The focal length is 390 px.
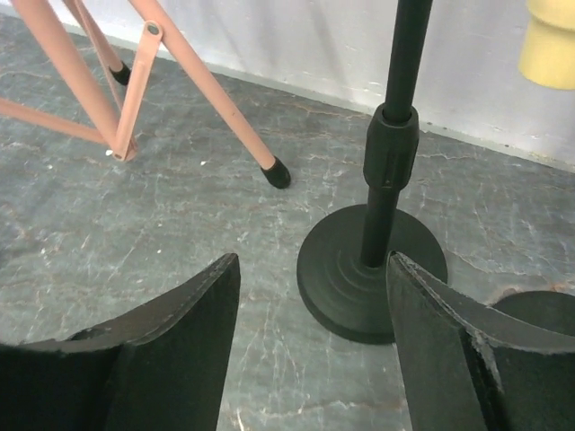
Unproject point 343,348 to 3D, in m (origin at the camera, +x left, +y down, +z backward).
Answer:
(-0.038, 0.089, -0.258)

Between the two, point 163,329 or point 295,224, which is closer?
point 163,329

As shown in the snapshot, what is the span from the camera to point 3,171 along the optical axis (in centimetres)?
39.0

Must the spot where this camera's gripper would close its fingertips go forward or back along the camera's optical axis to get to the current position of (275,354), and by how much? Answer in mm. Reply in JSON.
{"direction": "forward", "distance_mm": 112}

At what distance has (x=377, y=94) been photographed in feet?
1.317

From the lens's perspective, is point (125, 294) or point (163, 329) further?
point (125, 294)

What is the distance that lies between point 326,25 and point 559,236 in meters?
0.282

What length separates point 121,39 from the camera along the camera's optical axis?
1.700 feet

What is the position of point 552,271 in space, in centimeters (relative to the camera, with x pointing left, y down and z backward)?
(-19.7, 4.2, -27.2)

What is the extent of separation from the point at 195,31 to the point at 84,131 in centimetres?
21.1

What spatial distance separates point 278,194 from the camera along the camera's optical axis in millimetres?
341

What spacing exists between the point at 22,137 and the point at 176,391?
1.412 feet

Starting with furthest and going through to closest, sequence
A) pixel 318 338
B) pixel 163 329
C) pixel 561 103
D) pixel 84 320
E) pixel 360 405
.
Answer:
1. pixel 561 103
2. pixel 84 320
3. pixel 318 338
4. pixel 360 405
5. pixel 163 329

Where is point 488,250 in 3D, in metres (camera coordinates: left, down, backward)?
(-0.155, 0.027, -0.288)

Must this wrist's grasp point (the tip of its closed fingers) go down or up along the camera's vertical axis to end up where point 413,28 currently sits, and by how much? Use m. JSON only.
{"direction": "up", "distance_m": 0.084}

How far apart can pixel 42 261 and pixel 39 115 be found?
11.5 cm

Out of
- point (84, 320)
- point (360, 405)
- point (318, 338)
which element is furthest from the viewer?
point (84, 320)

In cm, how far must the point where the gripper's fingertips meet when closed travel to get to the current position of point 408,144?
6.9

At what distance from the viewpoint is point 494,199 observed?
315mm

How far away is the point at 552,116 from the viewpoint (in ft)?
1.066

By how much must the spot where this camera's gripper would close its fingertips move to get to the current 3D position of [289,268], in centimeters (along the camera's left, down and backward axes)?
(0.8, 2.3, -14.8)

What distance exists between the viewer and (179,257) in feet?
1.028

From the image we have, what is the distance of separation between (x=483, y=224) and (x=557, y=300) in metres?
0.079

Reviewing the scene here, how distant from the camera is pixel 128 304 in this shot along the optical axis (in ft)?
0.964

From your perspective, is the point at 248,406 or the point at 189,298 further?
the point at 248,406

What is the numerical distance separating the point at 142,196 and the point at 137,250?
0.186 ft

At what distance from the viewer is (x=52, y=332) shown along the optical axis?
11.32 inches
